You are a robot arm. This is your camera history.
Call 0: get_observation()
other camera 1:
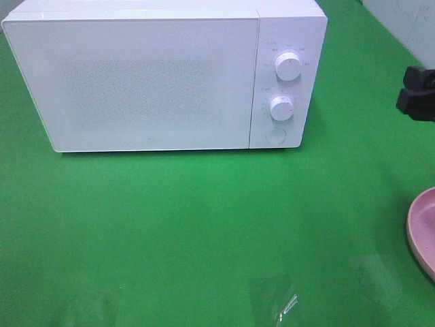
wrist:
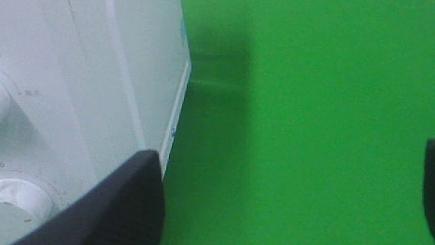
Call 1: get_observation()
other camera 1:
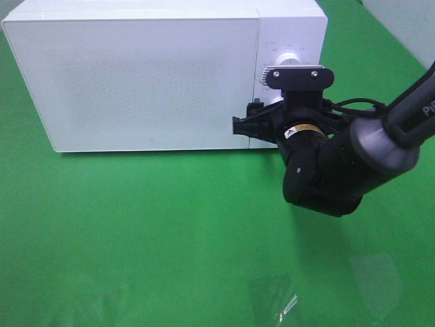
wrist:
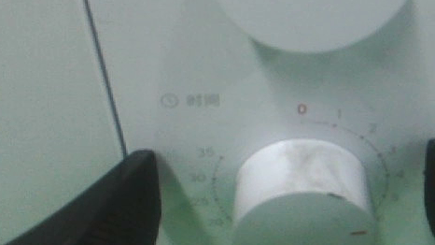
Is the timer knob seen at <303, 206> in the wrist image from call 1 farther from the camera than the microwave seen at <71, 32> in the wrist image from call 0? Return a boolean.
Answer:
false
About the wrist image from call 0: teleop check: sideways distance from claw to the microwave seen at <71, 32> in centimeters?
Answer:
left: 11.0 cm
